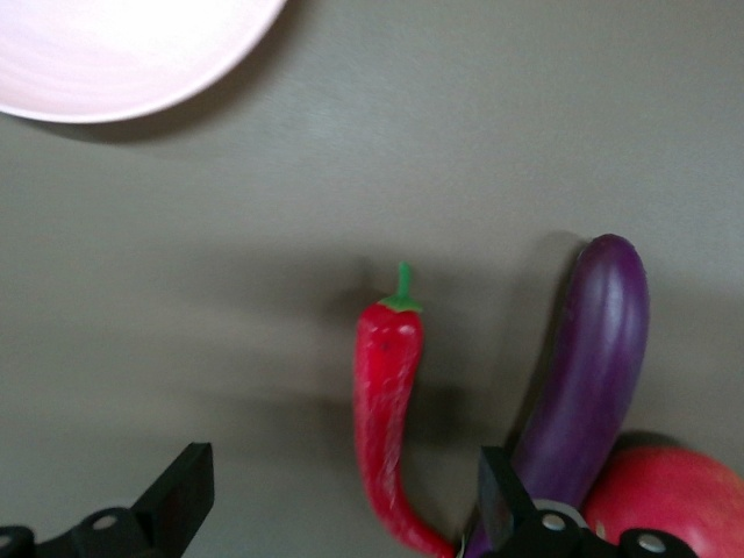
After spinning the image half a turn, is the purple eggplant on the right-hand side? no
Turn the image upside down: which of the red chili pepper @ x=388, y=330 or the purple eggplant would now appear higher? the purple eggplant
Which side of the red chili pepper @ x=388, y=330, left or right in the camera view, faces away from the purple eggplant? left
